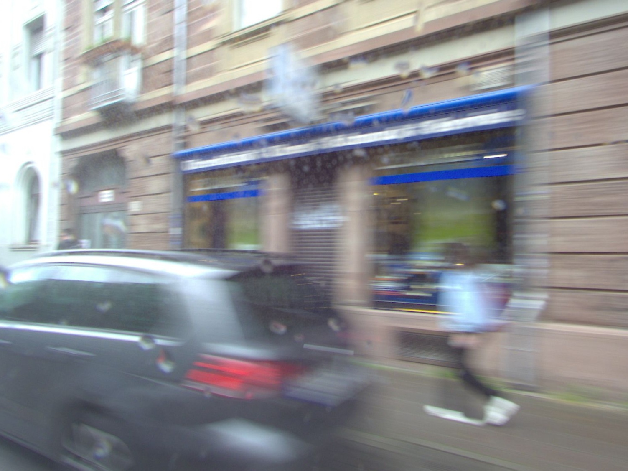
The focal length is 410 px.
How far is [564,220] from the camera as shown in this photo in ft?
14.1

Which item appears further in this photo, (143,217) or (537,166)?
(143,217)

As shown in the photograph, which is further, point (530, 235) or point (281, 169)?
point (281, 169)

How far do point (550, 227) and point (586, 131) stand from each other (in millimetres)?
980

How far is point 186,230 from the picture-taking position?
295 inches

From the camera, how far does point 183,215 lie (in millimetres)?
7592

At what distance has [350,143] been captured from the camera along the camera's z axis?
5621 millimetres

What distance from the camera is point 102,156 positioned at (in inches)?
362

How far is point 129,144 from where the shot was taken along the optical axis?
832 cm

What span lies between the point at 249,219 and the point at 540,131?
192 inches

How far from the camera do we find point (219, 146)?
22.6 feet

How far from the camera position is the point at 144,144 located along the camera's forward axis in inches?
318

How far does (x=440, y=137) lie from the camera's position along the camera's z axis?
4961 mm

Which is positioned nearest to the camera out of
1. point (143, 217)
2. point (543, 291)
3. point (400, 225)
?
point (543, 291)

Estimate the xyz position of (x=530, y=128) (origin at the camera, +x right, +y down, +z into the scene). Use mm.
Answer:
(2430, -1152, 4660)

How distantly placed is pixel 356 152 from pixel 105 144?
19.3 feet

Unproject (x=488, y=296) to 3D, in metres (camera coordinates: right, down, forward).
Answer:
(1.50, 0.51, 3.52)

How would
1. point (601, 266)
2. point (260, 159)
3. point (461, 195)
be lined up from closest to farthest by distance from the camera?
point (601, 266) < point (461, 195) < point (260, 159)

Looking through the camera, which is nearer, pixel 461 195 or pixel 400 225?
pixel 461 195

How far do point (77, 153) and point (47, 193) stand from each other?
1.73 metres

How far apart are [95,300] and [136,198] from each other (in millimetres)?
6131

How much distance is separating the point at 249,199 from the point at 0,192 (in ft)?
28.9

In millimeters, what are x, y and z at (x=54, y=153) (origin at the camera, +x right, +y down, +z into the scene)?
(-6322, -1919, 9962)
